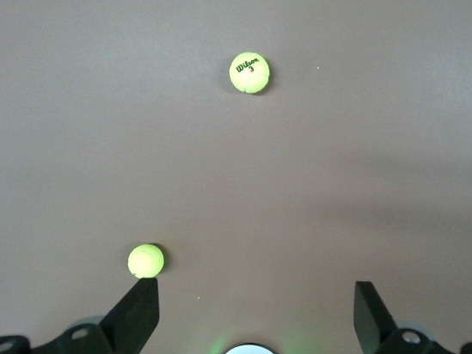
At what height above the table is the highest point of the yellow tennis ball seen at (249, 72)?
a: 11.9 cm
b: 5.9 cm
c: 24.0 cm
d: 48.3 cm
b

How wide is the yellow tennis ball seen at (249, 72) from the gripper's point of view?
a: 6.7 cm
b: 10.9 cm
a

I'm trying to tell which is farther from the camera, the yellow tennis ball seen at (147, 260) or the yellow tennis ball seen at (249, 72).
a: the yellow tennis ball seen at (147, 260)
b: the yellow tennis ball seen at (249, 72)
a

